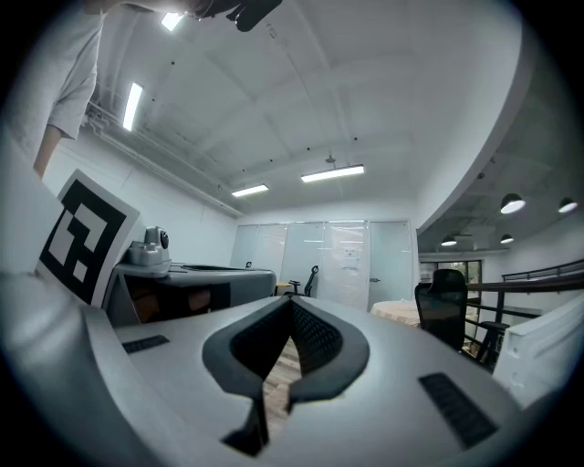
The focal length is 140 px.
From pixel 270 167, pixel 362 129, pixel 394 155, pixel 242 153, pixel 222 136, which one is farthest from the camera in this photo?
pixel 270 167

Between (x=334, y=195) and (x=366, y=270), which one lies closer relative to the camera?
(x=366, y=270)

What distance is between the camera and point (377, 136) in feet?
6.885

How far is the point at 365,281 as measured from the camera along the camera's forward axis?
103.76 inches

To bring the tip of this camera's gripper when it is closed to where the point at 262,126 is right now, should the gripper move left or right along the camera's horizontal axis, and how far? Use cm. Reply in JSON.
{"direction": "left", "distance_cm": 60.8}

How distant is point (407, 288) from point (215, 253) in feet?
17.438

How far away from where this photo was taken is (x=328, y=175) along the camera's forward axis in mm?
2376

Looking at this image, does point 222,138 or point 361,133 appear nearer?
point 361,133

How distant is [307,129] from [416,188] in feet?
8.939

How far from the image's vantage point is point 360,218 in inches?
121.16

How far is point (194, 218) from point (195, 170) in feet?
4.880

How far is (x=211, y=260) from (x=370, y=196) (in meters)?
5.017

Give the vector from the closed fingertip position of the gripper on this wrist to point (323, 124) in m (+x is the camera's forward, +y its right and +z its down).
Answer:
(2.049, 0.584, -2.098)

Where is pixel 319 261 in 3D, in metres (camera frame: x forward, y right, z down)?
(3.206, 0.646, 0.676)

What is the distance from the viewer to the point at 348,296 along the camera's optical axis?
8.790ft

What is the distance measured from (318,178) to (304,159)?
89.9 cm

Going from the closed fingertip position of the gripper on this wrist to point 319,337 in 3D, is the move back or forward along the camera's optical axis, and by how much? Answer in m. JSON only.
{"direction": "back", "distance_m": 0.036}

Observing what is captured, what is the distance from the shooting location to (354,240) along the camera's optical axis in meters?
3.007

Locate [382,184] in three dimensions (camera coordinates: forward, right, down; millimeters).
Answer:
(3031, 2294, -1236)

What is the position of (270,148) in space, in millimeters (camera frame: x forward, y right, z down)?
(2863, -514, -1968)

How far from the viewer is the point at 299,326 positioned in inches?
3.53

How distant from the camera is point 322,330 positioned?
0.228 ft

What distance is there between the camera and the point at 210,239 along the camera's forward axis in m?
4.098

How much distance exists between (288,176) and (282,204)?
3.187ft

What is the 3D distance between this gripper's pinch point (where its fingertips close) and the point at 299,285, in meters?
2.957

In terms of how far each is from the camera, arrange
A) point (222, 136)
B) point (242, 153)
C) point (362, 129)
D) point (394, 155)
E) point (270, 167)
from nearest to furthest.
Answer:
point (362, 129) → point (394, 155) → point (222, 136) → point (242, 153) → point (270, 167)

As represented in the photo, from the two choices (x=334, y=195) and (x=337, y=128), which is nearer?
(x=337, y=128)
